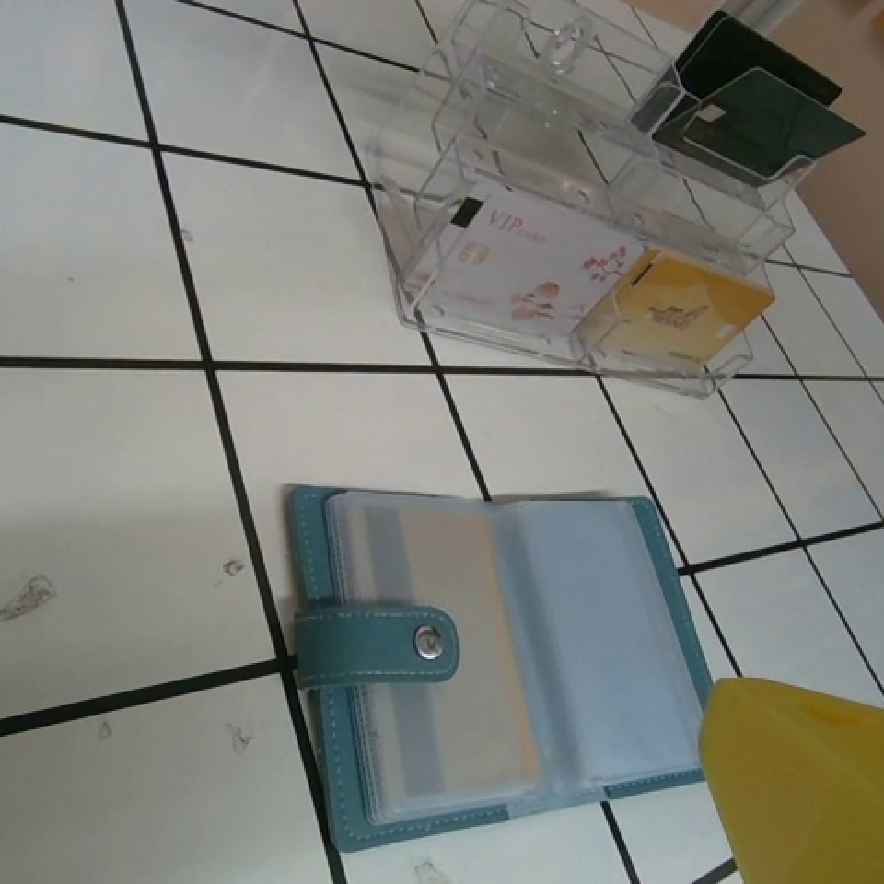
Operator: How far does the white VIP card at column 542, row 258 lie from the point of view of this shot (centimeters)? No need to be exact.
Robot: Looks like 31 cm.
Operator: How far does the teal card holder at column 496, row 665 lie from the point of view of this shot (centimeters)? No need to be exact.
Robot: Looks like 23 cm.
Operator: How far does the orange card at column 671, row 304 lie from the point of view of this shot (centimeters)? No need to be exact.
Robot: Looks like 34 cm.
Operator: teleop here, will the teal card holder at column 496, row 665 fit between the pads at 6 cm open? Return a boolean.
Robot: false
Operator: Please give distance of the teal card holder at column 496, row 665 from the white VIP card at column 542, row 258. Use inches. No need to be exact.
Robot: Somewhere around 7 in.
